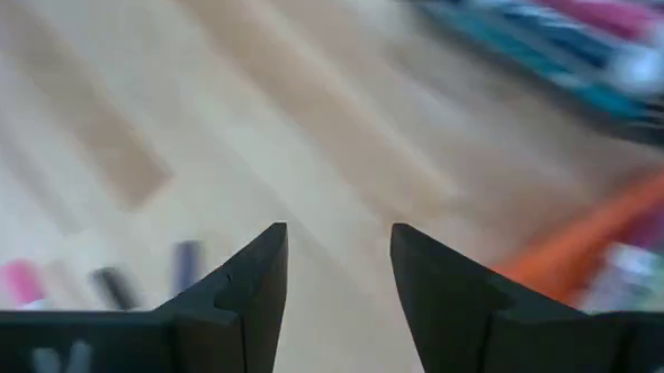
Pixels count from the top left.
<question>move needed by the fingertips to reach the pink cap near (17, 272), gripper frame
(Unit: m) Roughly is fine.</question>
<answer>0.24 m left, 0.12 m down and 0.15 m forward in the hand's frame.</answer>
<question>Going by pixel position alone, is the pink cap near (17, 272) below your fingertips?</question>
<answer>Yes.</answer>
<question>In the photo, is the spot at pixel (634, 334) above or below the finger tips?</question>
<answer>In the photo, the spot at pixel (634, 334) is below the finger tips.</answer>
